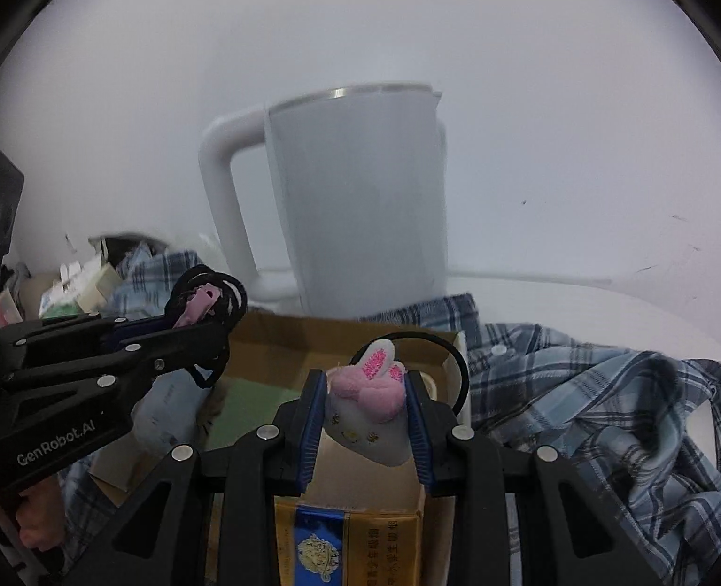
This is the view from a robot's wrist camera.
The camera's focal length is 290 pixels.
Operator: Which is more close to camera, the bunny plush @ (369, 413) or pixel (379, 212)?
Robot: That would be the bunny plush @ (369, 413).
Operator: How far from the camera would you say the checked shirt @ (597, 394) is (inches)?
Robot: I'd say 4.6 inches.
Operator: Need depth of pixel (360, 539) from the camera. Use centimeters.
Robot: The depth is 9.1 centimeters.
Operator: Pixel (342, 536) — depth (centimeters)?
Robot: I'd estimate 9.3 centimeters.
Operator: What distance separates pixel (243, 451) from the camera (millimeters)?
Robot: Roughly 63 millimeters from the viewpoint.
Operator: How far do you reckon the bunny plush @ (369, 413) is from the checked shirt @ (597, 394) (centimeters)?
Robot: Estimated: 13.5 centimeters.
